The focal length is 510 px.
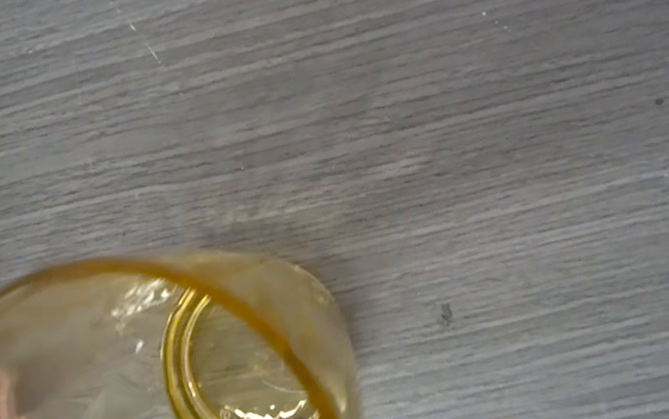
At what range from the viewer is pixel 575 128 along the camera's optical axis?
16.0 centimetres

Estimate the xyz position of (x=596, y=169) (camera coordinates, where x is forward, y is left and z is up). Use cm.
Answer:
(16.0, -8.4, 1.2)

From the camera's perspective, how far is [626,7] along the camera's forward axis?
0.513ft

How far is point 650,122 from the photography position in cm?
15.7

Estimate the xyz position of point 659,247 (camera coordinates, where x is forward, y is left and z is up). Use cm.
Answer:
(15.8, -10.2, -1.1)

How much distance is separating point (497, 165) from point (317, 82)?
6.6cm

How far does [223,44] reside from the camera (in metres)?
0.175

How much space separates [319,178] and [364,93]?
0.102ft

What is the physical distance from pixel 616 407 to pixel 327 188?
111mm

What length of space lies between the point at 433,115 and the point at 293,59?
5.1 centimetres

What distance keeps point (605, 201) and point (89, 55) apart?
18.3cm

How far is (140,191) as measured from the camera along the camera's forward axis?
18.1 cm

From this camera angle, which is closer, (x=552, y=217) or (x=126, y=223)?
(x=552, y=217)

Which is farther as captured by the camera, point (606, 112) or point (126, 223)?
point (126, 223)

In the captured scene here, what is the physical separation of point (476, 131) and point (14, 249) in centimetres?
16.7

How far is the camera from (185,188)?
0.179 m

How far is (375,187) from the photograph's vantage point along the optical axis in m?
0.170

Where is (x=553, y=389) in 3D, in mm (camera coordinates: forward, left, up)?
(164, -69, -53)

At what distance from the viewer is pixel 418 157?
0.549 ft

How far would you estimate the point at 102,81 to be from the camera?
18.2 cm

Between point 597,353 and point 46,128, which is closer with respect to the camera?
point 597,353
